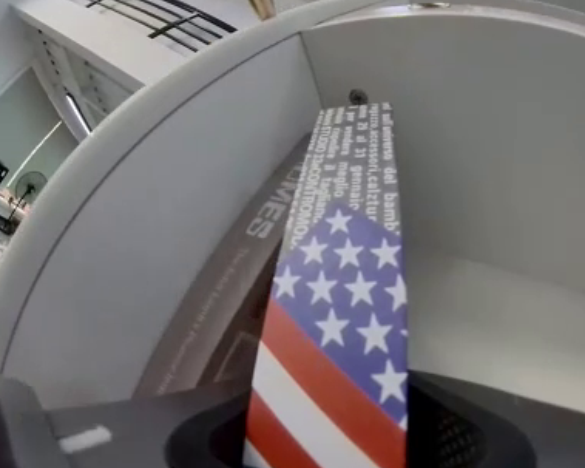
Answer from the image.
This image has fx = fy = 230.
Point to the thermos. thermos not found
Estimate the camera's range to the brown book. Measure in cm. approximately 11.6 centimeters
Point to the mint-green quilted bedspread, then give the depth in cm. no mint-green quilted bedspread in view
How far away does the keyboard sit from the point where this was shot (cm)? not in the image
